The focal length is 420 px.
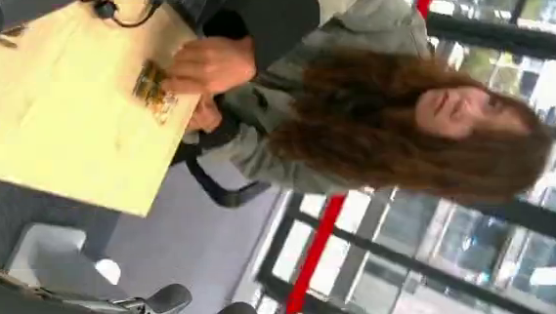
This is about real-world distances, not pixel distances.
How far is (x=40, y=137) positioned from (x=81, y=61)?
102 mm

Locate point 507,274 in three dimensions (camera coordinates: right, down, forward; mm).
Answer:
(1483, 773, 2874)

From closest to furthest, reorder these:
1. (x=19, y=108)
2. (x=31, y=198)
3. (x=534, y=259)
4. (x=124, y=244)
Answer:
(x=19, y=108) → (x=31, y=198) → (x=124, y=244) → (x=534, y=259)

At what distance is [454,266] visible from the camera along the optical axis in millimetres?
2993

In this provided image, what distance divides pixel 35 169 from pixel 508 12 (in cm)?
379.6

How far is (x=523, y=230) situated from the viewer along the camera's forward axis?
113.98 inches

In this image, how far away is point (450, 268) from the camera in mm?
2993

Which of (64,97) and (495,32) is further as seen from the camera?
(495,32)

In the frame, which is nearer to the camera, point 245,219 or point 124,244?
point 124,244

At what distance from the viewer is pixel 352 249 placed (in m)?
3.391

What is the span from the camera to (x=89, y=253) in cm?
164.8

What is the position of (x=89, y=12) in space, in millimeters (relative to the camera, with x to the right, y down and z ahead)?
(-217, -167, 471)

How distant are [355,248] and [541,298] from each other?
1.221m

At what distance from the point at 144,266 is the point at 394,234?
6.634 feet

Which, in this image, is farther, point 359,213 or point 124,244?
point 359,213

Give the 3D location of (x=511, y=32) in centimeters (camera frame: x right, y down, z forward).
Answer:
(166.4, -89.2, 327.1)

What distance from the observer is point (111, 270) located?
5.947 feet

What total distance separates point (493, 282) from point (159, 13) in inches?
117.05

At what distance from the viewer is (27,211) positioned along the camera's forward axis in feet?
4.307

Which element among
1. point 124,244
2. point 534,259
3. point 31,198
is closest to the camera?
point 31,198

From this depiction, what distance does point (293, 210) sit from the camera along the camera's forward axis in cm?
366.9

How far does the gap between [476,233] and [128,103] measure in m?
2.940

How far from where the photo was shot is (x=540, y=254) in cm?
285.0
